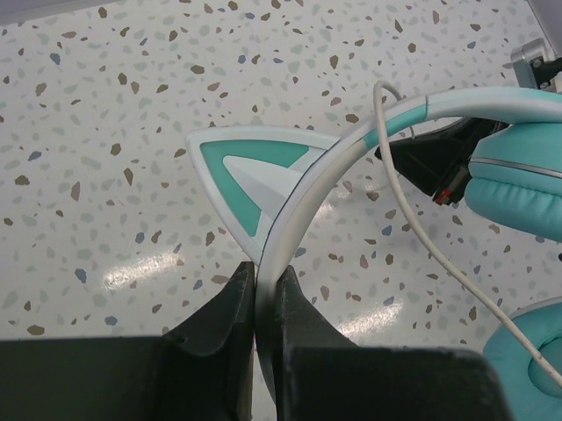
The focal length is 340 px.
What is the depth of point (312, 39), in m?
0.559
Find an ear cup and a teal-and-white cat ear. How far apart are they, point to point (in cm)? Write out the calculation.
Ear cup: at (514, 189), depth ≈ 11.9 cm
Teal-and-white cat ear: at (250, 167), depth ≈ 11.7 cm
Gap in the image plane ≈ 9.2 cm
Depth gap = 11.9 − 11.7 = 0.2 cm
Total distance = √(gap in the image plane² + depth gap²) = √(9.2² + 0.2²) = 9.2 cm
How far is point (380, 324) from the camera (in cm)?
48.4
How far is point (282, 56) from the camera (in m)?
0.547
